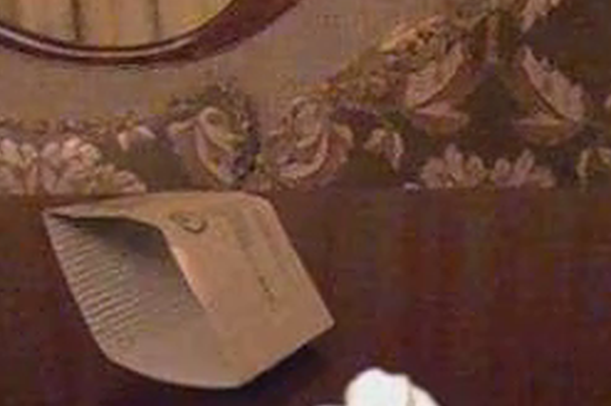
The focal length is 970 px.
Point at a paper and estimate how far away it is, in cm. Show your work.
Pixel: (139, 266)
Opposite edges: (87, 325), (280, 229)
Span in pixels = √((280 - 87)² + (325 - 229)²) = 216 px
Actual span ≈ 7.7 cm
Distance from the camera = focal length · actual span / span in pixels = 970 · 7.7 / 216 = 34.6 cm
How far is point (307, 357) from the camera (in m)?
0.34
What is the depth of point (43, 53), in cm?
170.5
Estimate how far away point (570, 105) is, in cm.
134.3
